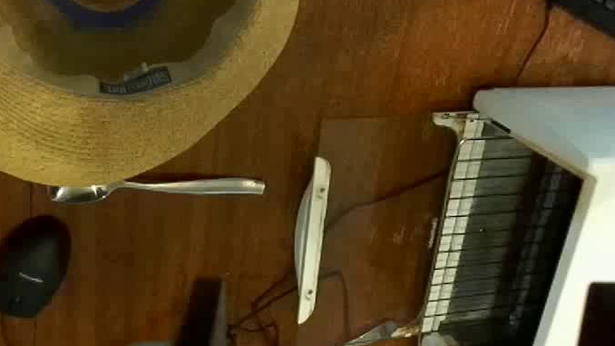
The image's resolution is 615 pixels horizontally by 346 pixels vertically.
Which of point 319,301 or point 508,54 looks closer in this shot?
point 508,54

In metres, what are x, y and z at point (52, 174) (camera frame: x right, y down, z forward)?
(-0.185, 0.001, 0.475)

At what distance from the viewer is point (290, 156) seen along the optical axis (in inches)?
26.64

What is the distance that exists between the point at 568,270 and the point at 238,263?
32.5cm

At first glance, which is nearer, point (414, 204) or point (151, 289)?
point (151, 289)

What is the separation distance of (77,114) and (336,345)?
1.501 ft

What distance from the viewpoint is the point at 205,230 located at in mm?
678

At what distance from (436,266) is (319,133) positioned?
22.6 centimetres

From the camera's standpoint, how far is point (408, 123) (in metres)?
0.706

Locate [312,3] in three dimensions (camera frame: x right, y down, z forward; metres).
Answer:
(0.004, -0.152, 0.620)

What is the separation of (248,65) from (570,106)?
13.58 inches

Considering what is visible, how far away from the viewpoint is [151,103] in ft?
1.633

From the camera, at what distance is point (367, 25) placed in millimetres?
647

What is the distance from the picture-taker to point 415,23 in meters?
0.663

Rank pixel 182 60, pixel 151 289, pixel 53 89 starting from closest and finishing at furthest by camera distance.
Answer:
pixel 53 89, pixel 182 60, pixel 151 289

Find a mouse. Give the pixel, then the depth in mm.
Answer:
(30, 268), 595 mm

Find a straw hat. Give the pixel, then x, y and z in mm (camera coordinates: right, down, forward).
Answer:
(70, 130), at (-170, -30, 473)

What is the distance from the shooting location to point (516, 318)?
840mm

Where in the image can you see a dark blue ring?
(97, 17)

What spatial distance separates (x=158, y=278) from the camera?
0.683 meters
